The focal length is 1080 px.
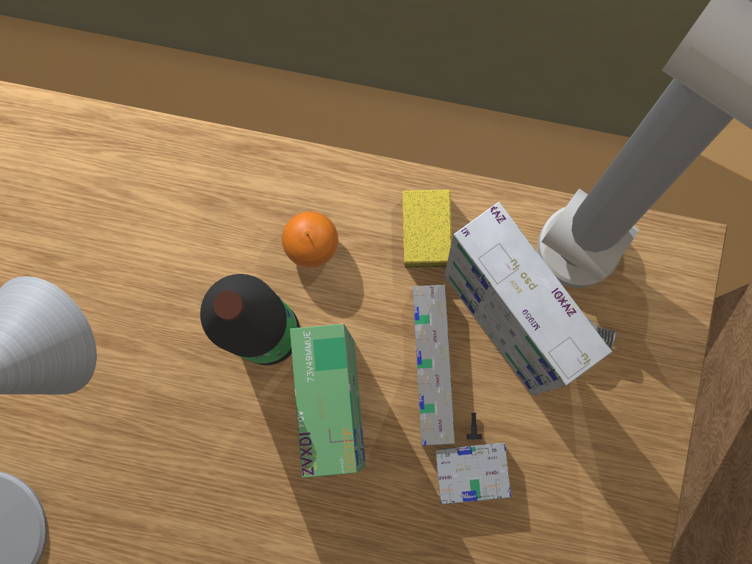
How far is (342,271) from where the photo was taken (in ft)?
4.70

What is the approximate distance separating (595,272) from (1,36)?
147.6 centimetres

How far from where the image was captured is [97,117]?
147.2cm

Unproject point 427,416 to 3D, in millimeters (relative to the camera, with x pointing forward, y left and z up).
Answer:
(1366, -66, -170)

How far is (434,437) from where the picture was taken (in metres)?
1.36

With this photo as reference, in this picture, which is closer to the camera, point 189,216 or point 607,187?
point 607,187

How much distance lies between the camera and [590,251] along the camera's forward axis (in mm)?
1297

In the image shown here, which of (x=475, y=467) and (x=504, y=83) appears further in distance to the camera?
(x=504, y=83)

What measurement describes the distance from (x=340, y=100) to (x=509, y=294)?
3.816 feet

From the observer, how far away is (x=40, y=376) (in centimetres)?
104.6

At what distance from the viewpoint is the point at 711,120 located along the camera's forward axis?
0.93 meters

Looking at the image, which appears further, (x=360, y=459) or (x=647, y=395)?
(x=647, y=395)

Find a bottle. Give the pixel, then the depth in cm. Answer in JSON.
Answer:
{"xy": [248, 319], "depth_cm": 114.9}

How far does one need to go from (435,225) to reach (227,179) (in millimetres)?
292

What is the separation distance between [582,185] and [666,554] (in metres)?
0.95

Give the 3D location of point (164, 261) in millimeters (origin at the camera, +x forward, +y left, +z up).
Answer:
(1442, 283, 28)

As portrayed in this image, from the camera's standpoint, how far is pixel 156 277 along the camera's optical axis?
1439mm

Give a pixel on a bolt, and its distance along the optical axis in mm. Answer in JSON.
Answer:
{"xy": [474, 429], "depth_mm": 1386}

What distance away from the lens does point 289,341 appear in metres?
1.34
